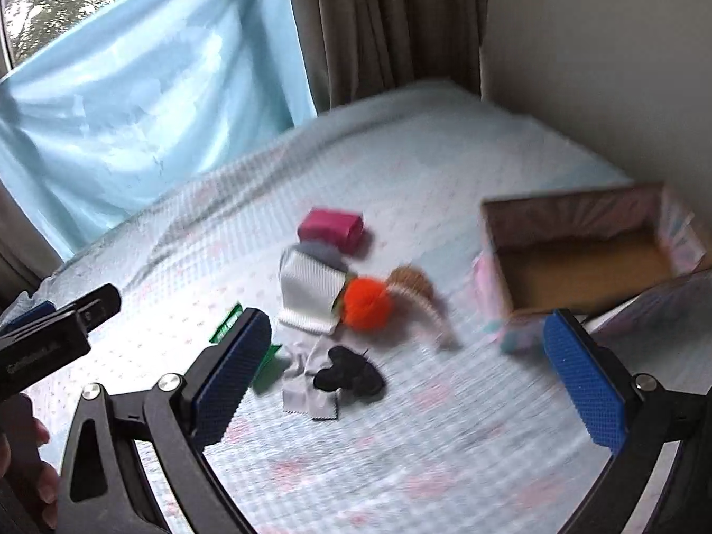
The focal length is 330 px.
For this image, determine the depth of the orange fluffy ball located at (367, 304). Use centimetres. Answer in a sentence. The orange fluffy ball located at (367, 304) is at a depth of 38.5 cm.
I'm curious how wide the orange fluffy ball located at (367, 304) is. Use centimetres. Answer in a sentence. The span of the orange fluffy ball located at (367, 304) from edge to edge is 6.2 cm.
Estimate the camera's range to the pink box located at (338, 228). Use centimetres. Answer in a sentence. Measured from the camera, the pink box located at (338, 228) is 50.2 cm away.
